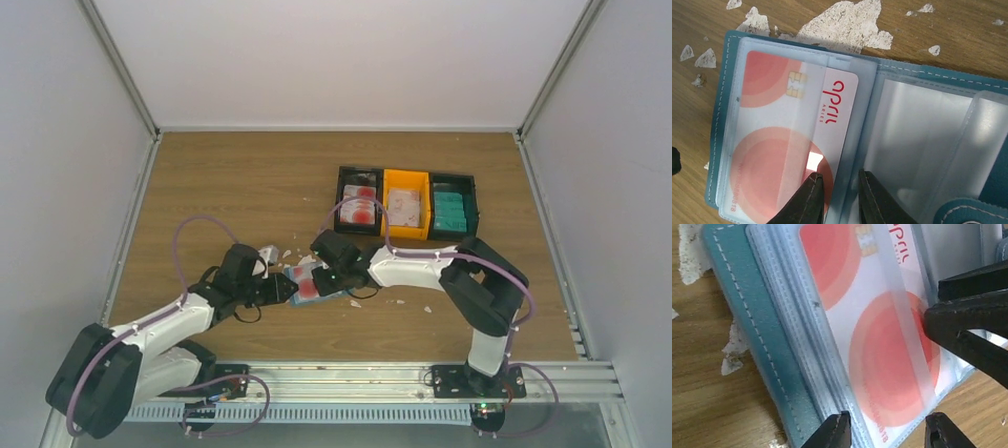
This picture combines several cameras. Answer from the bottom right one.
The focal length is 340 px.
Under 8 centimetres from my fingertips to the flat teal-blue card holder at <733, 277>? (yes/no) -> yes
